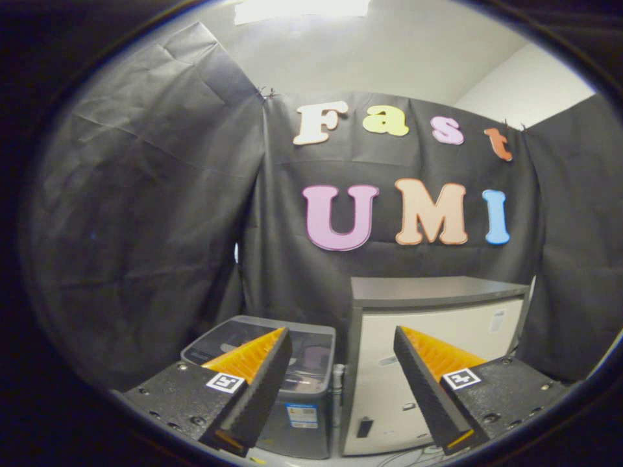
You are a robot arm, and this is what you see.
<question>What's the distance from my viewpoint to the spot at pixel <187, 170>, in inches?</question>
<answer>That's 22.7 in.</answer>
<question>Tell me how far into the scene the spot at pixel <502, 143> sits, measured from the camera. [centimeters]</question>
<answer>The camera is 71.3 cm from the spot at pixel <502, 143>.</answer>
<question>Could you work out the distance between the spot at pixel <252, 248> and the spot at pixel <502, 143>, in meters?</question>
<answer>About 1.457 m apart.</answer>
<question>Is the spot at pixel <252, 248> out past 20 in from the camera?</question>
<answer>Yes</answer>
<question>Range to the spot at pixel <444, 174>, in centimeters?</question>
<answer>Its depth is about 76.5 cm.</answer>
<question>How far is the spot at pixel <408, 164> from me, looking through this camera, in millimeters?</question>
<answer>I'd estimate 803 mm.</answer>
